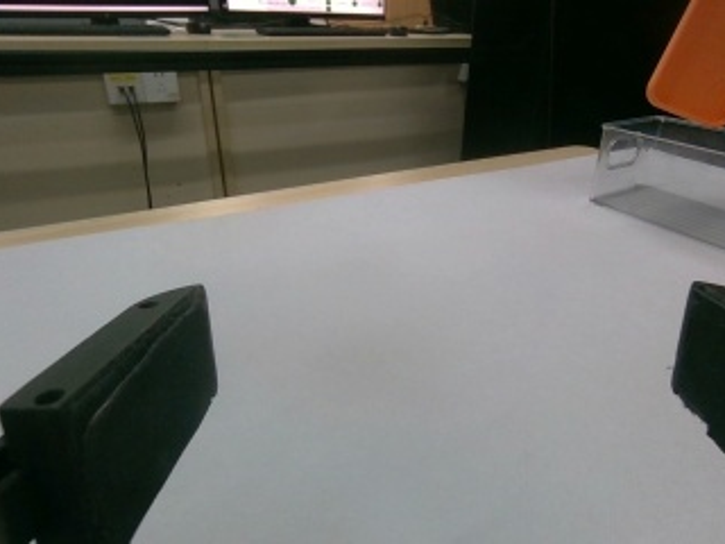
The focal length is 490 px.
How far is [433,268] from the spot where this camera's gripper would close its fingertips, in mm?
237

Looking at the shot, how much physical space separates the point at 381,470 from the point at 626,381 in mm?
134

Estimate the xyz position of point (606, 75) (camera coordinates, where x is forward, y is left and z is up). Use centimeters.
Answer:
(131.9, -67.8, 54.6)

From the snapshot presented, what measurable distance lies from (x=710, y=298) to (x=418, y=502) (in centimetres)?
13.7

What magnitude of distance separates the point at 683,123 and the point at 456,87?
1.503m

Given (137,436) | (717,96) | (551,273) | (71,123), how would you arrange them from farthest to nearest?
(71,123) → (717,96) → (551,273) → (137,436)

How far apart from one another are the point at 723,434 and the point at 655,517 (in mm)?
126

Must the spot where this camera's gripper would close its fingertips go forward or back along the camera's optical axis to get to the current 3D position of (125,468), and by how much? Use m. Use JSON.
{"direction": "back", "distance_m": 0.046}

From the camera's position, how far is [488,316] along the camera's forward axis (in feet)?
0.957

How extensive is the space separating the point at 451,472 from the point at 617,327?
15.1 cm

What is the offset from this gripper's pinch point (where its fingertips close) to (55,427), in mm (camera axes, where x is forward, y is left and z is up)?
(-55, 52, -10)

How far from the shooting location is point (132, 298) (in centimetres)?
31.3

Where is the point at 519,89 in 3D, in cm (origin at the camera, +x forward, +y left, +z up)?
(150.3, -49.3, 57.0)

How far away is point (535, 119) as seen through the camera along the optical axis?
1.576 m

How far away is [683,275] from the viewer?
13.27 inches

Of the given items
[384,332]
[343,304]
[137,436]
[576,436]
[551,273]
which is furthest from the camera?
[551,273]

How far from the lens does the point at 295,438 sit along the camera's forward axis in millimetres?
211

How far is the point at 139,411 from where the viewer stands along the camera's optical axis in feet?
0.228

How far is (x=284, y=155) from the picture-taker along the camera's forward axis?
162.2 cm

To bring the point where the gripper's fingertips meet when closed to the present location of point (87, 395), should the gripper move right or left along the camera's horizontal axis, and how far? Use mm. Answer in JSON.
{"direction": "left", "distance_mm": 50}

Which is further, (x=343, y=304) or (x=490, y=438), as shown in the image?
(x=343, y=304)

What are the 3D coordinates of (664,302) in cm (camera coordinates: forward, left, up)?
(30.4, -19.6, -2.0)

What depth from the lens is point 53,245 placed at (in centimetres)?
37.4

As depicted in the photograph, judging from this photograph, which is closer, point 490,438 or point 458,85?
point 490,438

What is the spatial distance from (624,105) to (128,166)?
1.360 m

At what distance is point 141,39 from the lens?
1.246 metres

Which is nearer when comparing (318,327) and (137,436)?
(137,436)
